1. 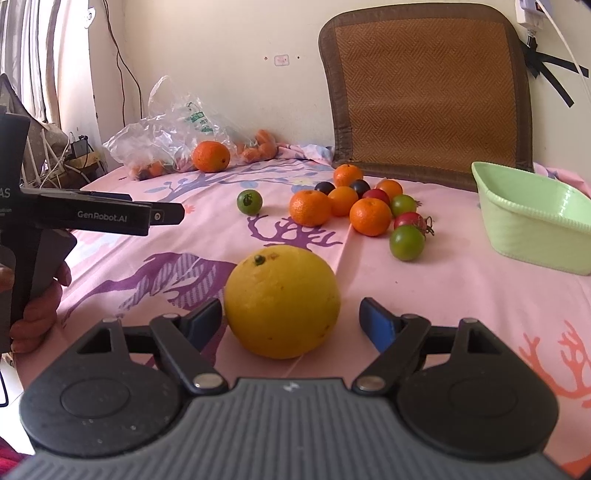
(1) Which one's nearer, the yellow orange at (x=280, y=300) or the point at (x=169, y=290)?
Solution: yellow orange at (x=280, y=300)
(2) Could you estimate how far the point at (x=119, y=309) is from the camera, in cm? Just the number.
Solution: 18.2
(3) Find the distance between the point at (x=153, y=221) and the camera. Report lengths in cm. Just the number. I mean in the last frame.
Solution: 19.1
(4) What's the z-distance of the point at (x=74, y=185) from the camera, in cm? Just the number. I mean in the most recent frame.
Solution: 64.9
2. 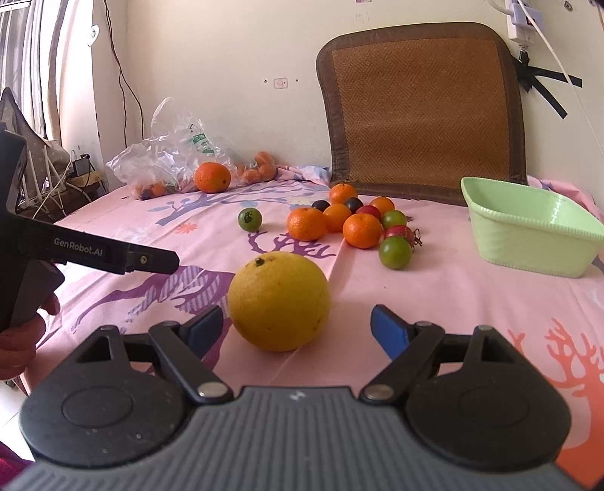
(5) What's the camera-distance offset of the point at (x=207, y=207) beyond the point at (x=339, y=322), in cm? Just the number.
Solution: 25.3
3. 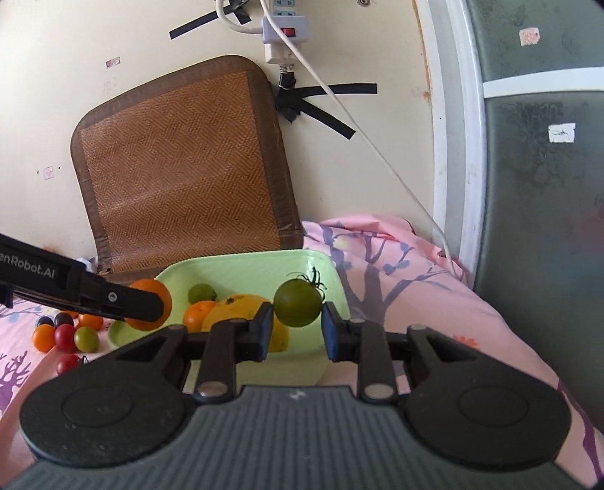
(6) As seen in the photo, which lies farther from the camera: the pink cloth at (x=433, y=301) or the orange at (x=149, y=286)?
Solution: pink cloth
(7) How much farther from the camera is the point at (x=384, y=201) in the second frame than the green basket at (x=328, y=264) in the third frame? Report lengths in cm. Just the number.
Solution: 6.8
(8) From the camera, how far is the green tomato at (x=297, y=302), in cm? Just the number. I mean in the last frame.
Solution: 13.9
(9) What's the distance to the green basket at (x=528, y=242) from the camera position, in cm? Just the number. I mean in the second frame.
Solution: 18.1
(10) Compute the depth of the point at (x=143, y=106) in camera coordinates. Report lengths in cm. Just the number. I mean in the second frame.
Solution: 73.4
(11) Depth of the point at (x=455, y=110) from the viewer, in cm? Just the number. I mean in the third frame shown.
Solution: 36.4
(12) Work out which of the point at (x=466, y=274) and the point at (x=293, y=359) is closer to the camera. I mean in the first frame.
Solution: point at (x=293, y=359)
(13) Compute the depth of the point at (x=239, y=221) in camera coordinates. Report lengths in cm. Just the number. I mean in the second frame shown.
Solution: 32.6
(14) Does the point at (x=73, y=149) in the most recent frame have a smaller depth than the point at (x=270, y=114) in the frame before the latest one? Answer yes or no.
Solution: Yes
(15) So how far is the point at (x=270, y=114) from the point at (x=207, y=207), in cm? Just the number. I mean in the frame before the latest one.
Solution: 28.8
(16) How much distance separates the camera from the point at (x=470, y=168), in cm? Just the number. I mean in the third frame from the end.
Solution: 39.2
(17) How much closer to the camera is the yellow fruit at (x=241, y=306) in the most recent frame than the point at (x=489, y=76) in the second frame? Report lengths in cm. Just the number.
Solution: 15.7
